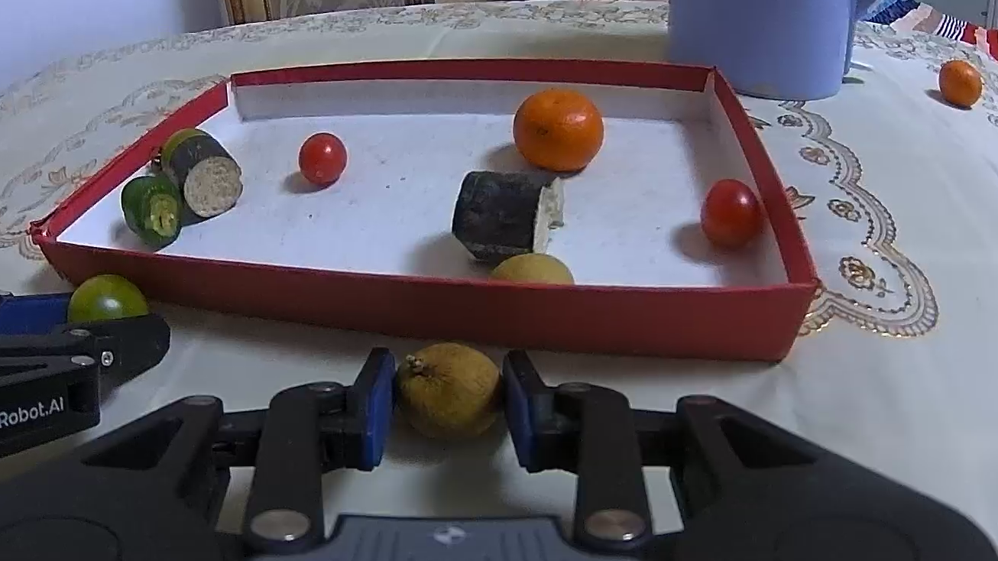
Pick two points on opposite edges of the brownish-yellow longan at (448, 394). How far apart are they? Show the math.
True size ~ 2.5 cm
Opposite edges: (448, 342), (448, 439)
Apparent size = 439 - 342 = 97 px
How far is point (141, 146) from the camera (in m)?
0.301
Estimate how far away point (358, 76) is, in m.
0.352
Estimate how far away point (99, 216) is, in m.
0.267
